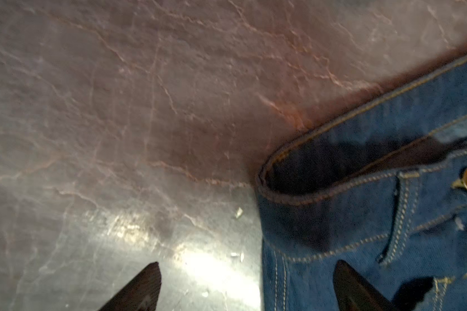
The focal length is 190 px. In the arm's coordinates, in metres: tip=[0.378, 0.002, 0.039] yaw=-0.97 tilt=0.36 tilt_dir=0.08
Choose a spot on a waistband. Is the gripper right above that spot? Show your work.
Waistband: at (438, 126)
Where the gripper would land: (236, 241)
Gap right in the image ≈ 0.137 m
Gap up in the image ≈ 0.069 m
Image right, in the arm's axes = (cos(yaw), sin(yaw)) = (cos(-0.97), sin(-0.97)) = (0.565, -0.825)
Image up, in the arm's axes = (-sin(yaw), cos(yaw)) = (0.825, 0.565)
Move = gap right · image right + gap up · image up = 0.137 · (0.565, -0.825) + 0.069 · (0.825, 0.565) = (0.134, -0.074) m
Target = tip + move = (0.378, 0.002) + (0.134, -0.074) = (0.512, -0.072) m
Distance to move = √(0.134² + (-0.074)²) = 0.153 m
Lined up (within 0.02 m)? 0.153 ≥ 0.02, so no
